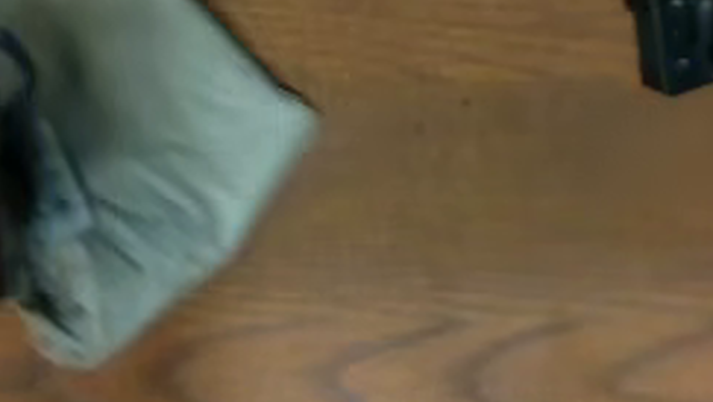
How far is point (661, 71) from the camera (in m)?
0.68
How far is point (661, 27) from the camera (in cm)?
67.5
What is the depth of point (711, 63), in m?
0.69
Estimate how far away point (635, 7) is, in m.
0.77
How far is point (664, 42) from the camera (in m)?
0.68
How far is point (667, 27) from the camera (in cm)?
67.6
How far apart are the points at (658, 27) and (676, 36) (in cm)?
1.2
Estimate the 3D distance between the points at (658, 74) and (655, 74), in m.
0.003
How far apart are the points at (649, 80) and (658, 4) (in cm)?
4.3
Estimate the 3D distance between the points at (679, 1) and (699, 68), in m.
0.04
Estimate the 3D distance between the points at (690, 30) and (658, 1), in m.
0.03
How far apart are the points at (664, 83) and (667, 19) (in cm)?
3.3
